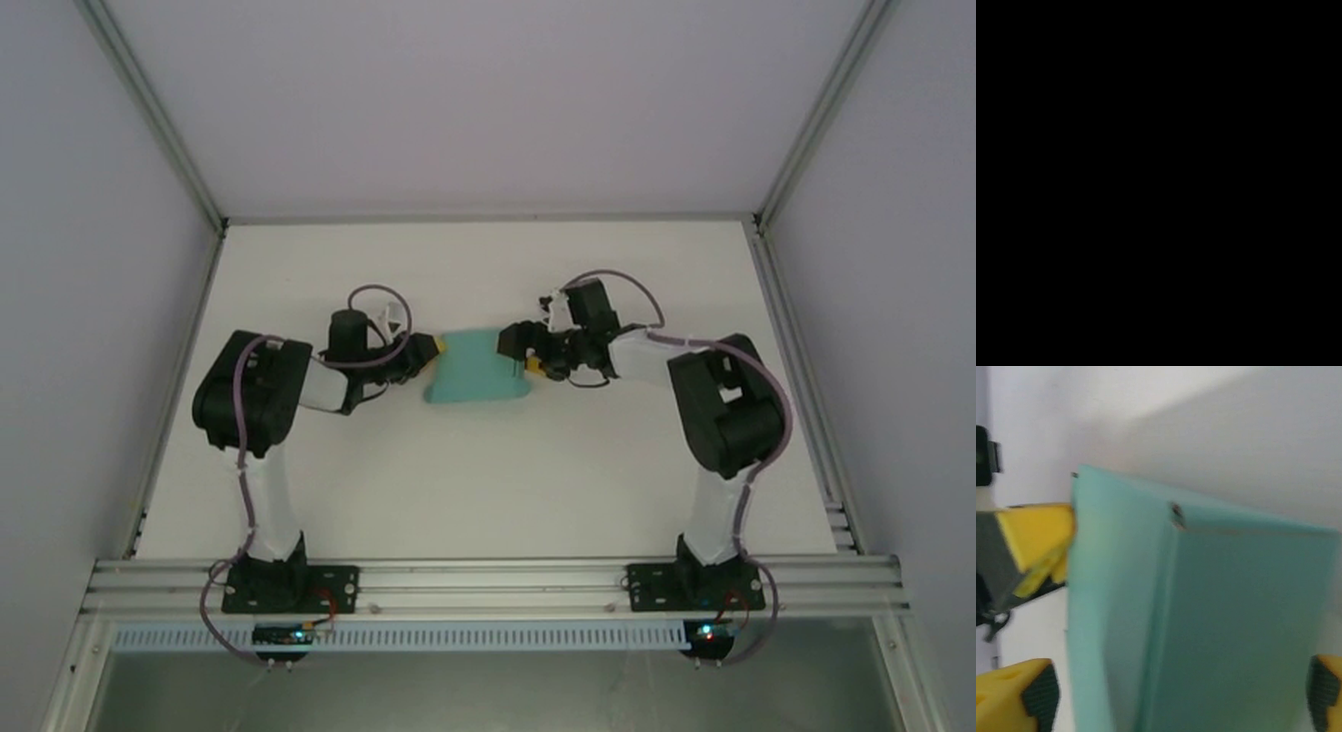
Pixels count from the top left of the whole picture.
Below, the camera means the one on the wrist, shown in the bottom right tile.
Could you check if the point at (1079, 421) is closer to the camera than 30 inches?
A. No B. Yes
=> B. Yes
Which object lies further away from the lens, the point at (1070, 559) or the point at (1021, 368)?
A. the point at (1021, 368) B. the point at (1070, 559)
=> A. the point at (1021, 368)
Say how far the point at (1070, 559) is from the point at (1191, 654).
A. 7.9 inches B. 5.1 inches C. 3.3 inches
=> B. 5.1 inches
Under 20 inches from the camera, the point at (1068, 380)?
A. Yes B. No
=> A. Yes
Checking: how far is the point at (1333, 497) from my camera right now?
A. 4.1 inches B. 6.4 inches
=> A. 4.1 inches
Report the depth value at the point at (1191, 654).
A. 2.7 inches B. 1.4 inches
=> A. 2.7 inches
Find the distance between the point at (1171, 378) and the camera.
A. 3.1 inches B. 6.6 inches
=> B. 6.6 inches
